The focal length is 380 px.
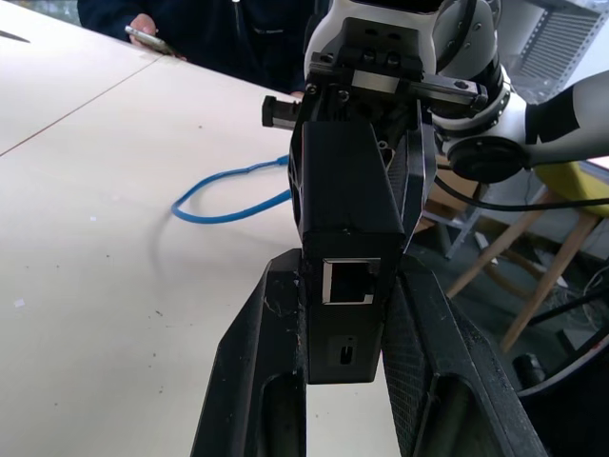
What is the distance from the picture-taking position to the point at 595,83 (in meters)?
0.291

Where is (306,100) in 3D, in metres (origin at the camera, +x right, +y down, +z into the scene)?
(0.001, -0.050, 0.145)

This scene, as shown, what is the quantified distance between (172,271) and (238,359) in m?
0.218

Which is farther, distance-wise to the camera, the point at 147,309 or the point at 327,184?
the point at 147,309

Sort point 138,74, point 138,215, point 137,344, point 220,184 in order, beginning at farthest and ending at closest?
point 138,74
point 220,184
point 138,215
point 137,344

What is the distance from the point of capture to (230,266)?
28.7 centimetres

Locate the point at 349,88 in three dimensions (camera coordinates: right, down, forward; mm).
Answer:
(17, -54, 141)

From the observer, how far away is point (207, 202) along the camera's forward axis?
0.346 meters

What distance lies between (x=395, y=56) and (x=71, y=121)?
0.370 meters

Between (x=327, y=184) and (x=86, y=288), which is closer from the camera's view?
(x=327, y=184)

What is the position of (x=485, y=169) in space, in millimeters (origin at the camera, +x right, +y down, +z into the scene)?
(154, -51, 318)

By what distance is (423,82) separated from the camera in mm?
137

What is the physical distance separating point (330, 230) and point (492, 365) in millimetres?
37

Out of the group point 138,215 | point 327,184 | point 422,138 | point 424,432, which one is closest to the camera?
point 424,432

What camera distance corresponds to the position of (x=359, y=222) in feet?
0.251

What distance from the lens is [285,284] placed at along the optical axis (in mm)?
78

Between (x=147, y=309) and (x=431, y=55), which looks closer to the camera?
(x=431, y=55)

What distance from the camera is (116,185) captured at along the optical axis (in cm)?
32.2

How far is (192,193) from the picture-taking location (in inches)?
13.72

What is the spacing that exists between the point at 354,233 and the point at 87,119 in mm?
417

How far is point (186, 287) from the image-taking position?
257 millimetres

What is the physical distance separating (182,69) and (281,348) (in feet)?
2.224

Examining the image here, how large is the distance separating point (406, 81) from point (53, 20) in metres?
0.723
